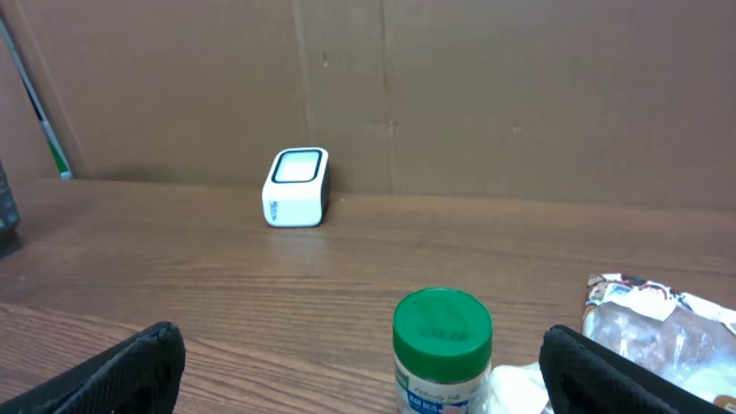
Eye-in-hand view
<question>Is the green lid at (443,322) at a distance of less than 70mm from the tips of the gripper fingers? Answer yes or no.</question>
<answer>no</answer>
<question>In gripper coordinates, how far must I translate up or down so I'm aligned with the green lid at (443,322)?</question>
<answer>99mm down</answer>
